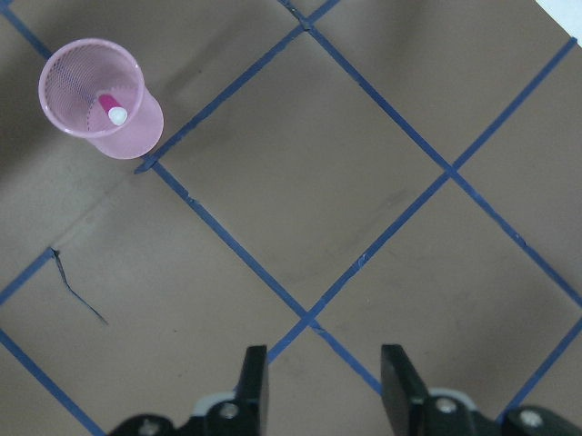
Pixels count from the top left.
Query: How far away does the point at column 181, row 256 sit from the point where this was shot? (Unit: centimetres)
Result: It's about 46.4 cm away.
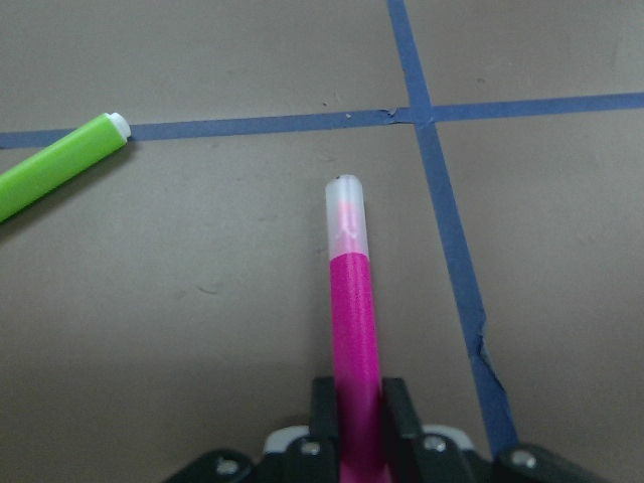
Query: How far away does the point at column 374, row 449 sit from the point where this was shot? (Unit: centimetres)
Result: It's about 13.9 cm away.
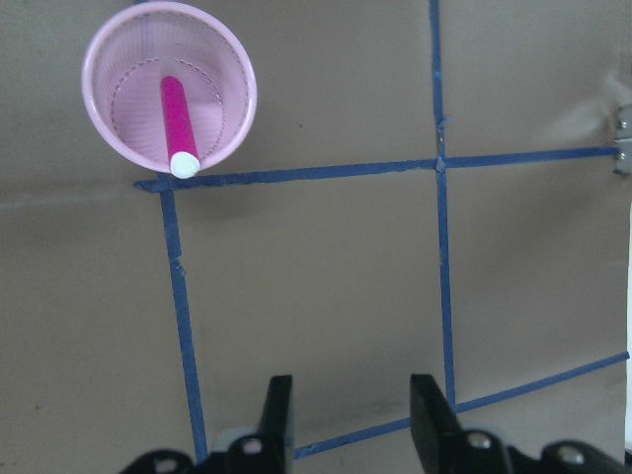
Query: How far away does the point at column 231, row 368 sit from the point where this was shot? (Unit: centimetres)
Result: It's about 37.7 cm away.
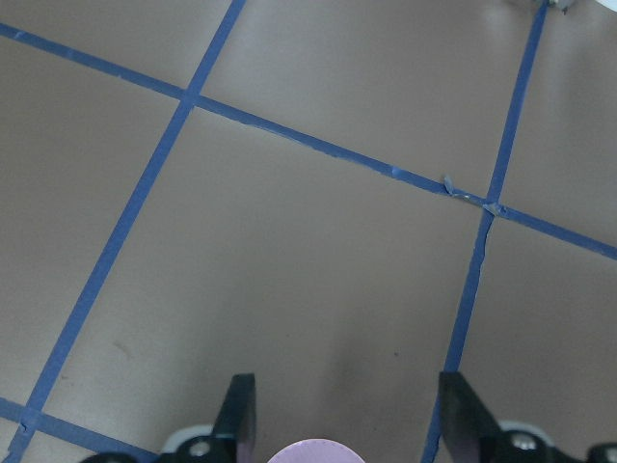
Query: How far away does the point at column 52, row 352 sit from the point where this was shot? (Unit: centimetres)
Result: It's about 28.5 cm away.
